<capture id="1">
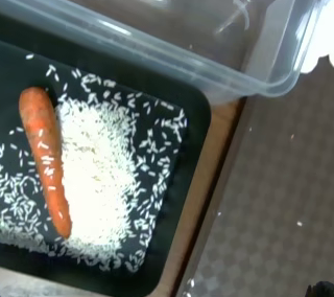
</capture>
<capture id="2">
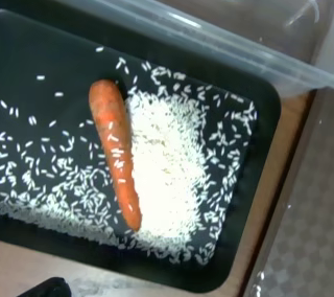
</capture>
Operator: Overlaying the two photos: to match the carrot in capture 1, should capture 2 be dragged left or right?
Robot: left
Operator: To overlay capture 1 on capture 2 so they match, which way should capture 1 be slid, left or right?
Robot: right
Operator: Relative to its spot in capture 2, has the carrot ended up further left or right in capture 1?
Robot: left
